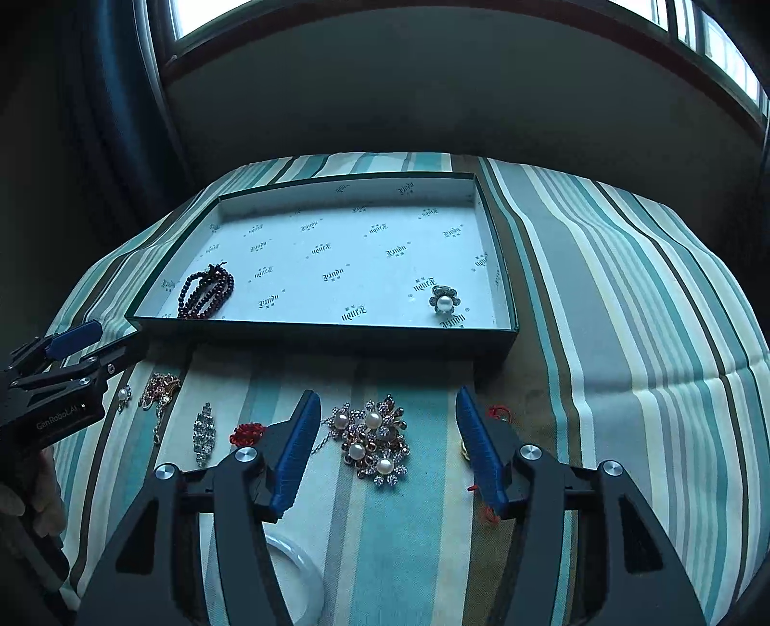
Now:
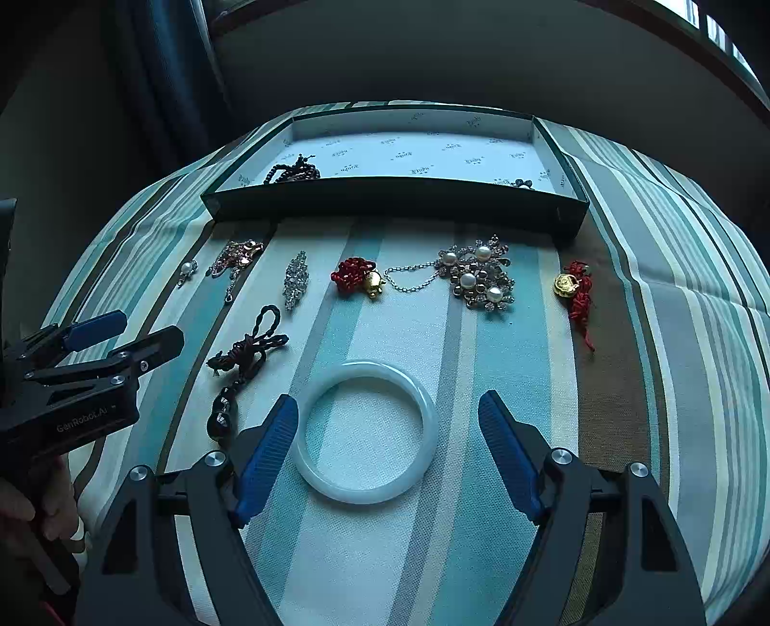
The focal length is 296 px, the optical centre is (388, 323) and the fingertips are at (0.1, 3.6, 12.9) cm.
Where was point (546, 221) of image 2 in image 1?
[466, 349]
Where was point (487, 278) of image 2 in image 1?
[378, 447]
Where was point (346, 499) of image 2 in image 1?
out of view
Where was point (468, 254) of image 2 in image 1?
[359, 418]
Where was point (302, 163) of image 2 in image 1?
[216, 270]
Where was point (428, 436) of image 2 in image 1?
[314, 602]
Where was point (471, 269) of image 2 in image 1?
[360, 438]
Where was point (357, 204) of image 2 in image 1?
[261, 337]
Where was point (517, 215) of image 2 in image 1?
[429, 347]
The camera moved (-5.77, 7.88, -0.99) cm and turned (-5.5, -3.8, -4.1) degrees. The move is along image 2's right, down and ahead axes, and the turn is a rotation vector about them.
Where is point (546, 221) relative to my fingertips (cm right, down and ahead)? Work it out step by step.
Match in image 1: (466, 349)
Lens distortion: too large to triangulate
Depth ≈ 18.3 cm
Right of the camera ≈ 11.5 cm
Down from the camera ≈ -7.4 cm
From the fingertips = (right, down, depth) - fingertips = (11.5, -7.4, 18.3) - (0.1, 3.6, 12.9) = (11.4, -11.0, 5.4) cm
Is that point where the fingertips would close? no
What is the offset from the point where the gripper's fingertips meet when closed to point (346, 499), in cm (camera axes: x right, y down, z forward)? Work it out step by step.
Match in image 1: out of view, so can't triangulate
Depth ≈ 11.2 cm
Right of the camera ≈ -1.8 cm
Down from the camera ≈ 7.7 cm
From the fingertips = (right, down, depth) - fingertips = (-1.8, 7.7, 11.2) - (0.1, 3.6, 12.9) = (-1.9, 4.1, -1.7) cm
Is that point where the fingertips would close? no
